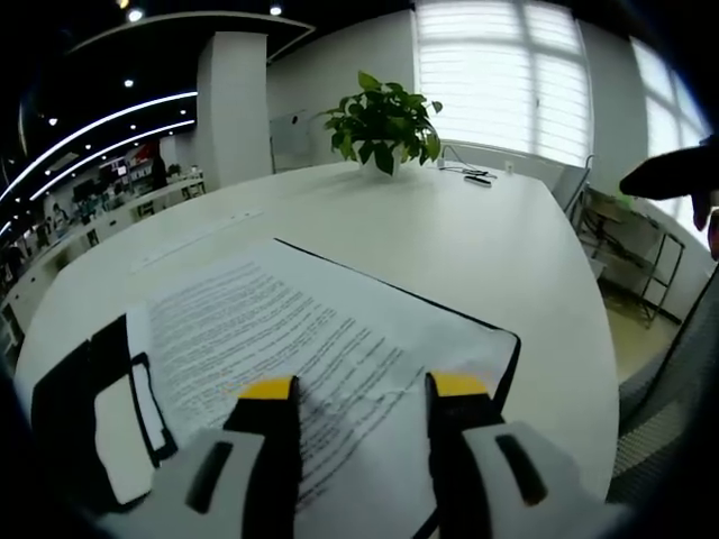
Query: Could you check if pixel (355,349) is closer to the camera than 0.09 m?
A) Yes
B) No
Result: B
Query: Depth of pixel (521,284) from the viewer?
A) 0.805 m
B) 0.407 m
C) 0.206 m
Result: C
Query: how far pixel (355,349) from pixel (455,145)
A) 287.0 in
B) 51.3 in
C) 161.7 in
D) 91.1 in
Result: D
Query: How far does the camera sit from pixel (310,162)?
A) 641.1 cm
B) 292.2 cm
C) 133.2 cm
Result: B
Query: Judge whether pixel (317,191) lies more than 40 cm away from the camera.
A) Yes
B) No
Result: A
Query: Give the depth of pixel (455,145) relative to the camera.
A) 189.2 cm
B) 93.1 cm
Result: A
